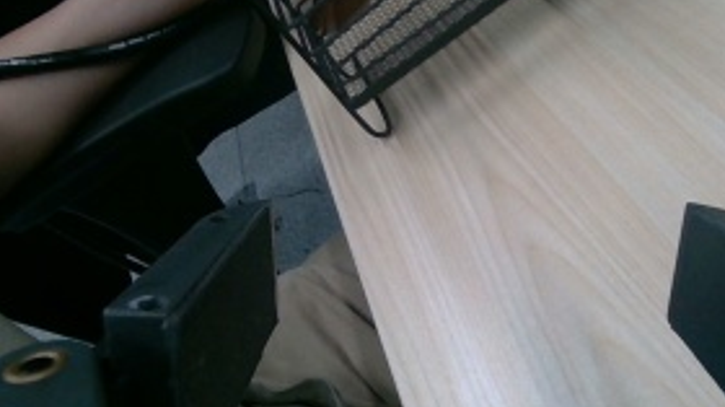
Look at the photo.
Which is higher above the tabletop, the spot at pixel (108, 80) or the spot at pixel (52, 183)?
spot at pixel (108, 80)
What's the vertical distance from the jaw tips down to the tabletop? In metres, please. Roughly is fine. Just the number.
0.09
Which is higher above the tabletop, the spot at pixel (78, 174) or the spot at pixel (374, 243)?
spot at pixel (78, 174)
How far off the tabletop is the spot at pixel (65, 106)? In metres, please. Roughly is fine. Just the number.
0.06
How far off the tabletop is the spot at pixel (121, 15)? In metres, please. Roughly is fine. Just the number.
0.08
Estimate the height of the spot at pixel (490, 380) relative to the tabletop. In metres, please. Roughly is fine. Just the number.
0.00
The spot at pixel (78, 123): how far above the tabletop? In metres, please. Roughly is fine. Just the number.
0.05
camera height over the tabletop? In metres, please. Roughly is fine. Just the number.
0.17
